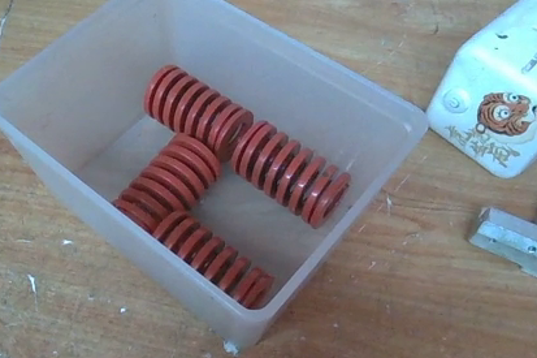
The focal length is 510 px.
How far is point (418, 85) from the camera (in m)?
0.289
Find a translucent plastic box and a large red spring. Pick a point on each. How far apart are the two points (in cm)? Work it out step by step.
Translucent plastic box: pixel (69, 110), depth ~ 23.7 cm
Large red spring: pixel (176, 179), depth ~ 22.9 cm
Gap in the image plane ~ 6.1 cm
Depth gap = 23.7 - 22.9 = 0.8 cm
Straight-line distance = sqrt(gap in the image plane**2 + depth gap**2) = sqrt(6.1**2 + 0.8**2) = 6.2 cm
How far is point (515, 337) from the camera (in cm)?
22.3
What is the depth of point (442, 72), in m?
0.293
